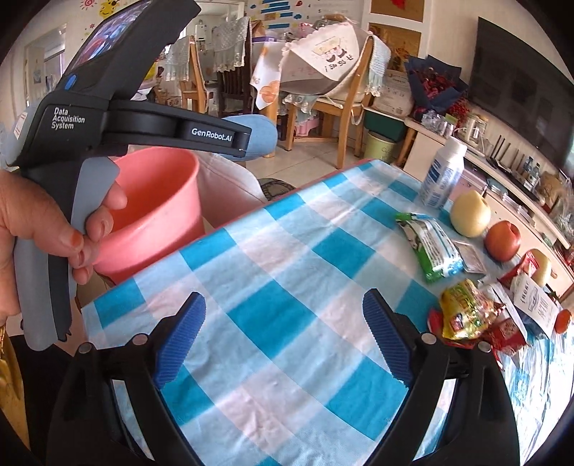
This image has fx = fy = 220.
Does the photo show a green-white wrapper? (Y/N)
Y.

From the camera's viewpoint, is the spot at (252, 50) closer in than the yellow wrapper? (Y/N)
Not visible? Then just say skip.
N.

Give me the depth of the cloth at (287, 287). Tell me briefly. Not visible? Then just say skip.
202 mm from the camera.

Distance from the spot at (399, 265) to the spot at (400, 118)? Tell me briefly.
Just about 1324 mm.

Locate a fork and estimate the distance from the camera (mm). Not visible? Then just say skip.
skip

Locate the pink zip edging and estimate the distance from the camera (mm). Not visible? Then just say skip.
skip

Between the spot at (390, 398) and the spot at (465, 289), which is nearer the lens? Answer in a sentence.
The spot at (390, 398) is nearer.

